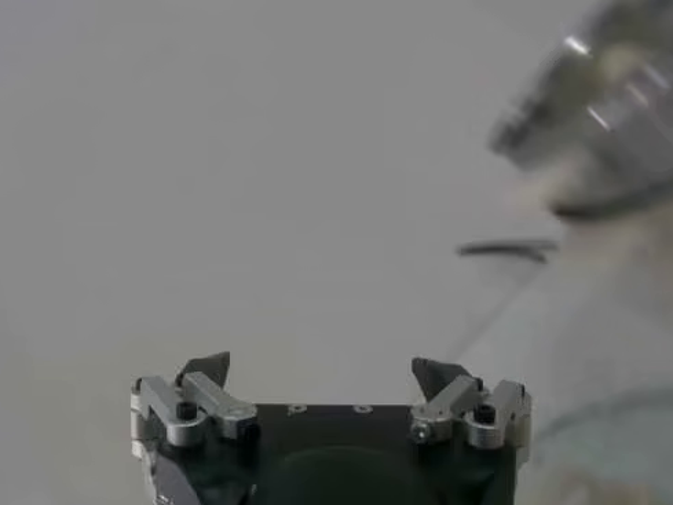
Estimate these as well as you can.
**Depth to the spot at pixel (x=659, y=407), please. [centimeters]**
about 36.0 cm

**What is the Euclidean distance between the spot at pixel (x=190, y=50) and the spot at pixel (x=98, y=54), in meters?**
about 0.133 m

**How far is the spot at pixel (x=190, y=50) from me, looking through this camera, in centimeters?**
about 62.7 cm

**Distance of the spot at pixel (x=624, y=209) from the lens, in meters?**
about 0.297 m

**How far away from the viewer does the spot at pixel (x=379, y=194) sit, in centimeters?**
about 66.1 cm

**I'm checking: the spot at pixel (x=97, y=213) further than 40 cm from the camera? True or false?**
true

